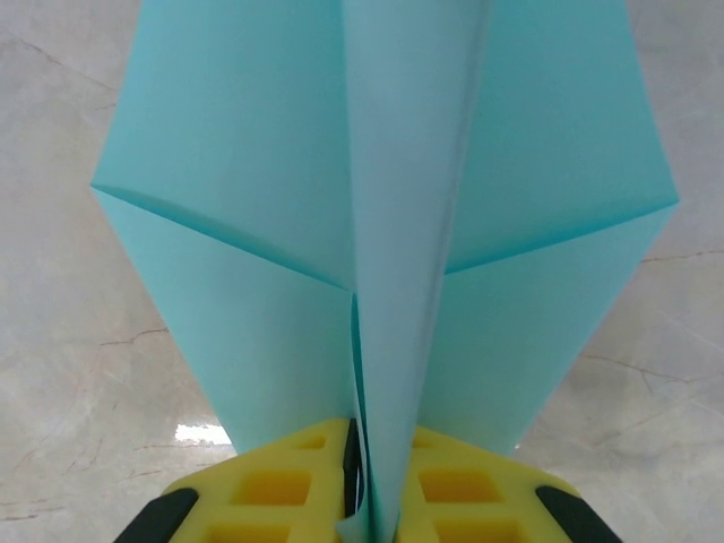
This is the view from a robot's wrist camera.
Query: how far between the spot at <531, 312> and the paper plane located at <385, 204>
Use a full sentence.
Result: Taking depth into account, the spot at <531, 312> and the paper plane located at <385, 204> are 1.3 inches apart.
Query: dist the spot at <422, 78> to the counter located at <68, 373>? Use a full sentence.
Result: Between the spot at <422, 78> and the counter located at <68, 373>, the distance is 3.7 inches.
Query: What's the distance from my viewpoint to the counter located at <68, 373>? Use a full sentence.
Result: The distance from the camera to the counter located at <68, 373> is 3.8 inches.
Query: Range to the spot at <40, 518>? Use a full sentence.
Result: The spot at <40, 518> has a depth from the camera of 4.2 inches.
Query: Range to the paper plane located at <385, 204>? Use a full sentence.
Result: Seen from the camera, the paper plane located at <385, 204> lies at a depth of 3.1 inches.
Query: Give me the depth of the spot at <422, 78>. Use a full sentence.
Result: From the viewpoint of this photo, the spot at <422, 78> is 2.9 inches away.
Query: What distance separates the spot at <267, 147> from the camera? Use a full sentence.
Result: Looking through the camera, the spot at <267, 147> is about 3.1 inches away.
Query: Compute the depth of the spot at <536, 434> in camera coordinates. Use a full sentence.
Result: The spot at <536, 434> appears at a camera distance of 3.6 inches.
